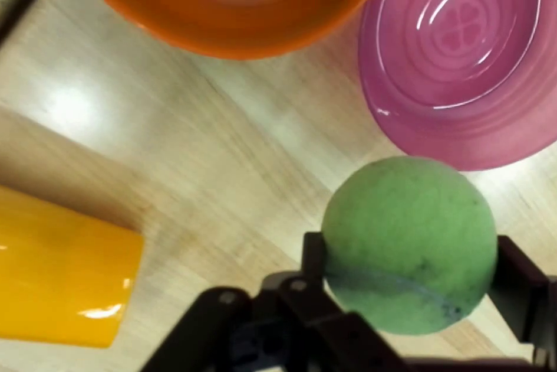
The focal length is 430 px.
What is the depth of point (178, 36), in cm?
15.3
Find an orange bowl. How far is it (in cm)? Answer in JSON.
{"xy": [236, 48], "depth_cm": 15.7}
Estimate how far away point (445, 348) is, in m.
0.351
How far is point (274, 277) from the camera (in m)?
0.138
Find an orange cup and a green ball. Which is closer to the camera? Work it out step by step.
Orange cup: at (41, 266), depth: about 20.1 cm
Green ball: at (409, 236), depth: about 12.9 cm
Compare the depths: 12.9 < 20.1
Answer: green ball
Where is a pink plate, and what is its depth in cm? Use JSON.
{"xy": [513, 139], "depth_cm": 21.4}
